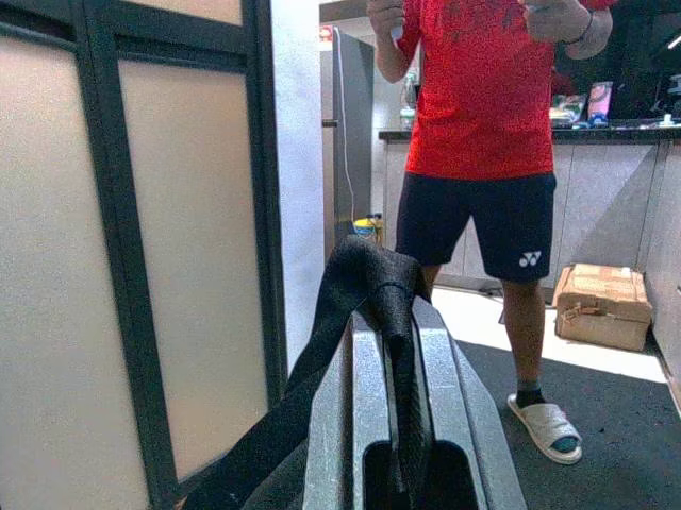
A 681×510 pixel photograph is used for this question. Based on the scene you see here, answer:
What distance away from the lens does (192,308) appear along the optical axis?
2.917 ft

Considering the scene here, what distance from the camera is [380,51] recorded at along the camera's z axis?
993 mm

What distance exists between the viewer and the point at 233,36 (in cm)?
88.2

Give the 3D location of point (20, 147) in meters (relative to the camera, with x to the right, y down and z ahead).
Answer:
(-0.467, -0.153, 0.626)

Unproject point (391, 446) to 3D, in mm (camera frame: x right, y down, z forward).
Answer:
(8, 32, 70)

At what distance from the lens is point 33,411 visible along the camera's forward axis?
682 mm

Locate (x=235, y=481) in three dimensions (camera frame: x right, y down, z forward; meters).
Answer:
(-0.027, 0.060, 0.111)

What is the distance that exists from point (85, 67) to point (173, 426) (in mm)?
693

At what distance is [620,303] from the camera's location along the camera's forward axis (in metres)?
1.52

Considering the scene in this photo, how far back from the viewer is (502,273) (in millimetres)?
1082

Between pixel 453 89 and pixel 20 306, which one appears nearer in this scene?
pixel 20 306

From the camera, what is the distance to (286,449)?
108 millimetres

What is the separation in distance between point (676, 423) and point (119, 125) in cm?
154.0

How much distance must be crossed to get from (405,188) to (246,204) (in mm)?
432

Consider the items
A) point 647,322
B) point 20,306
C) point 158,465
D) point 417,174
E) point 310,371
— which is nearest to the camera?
point 310,371

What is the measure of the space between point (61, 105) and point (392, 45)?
67.1 centimetres

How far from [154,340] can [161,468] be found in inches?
10.85

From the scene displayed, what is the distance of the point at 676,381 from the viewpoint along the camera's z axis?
1.28 metres

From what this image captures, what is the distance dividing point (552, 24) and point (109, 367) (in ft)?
3.39

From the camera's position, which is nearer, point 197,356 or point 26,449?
point 26,449

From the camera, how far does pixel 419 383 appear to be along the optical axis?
78 mm

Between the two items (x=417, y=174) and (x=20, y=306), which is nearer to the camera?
(x=20, y=306)

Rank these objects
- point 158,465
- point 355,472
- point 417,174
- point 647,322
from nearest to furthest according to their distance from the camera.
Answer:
point 355,472 → point 158,465 → point 417,174 → point 647,322
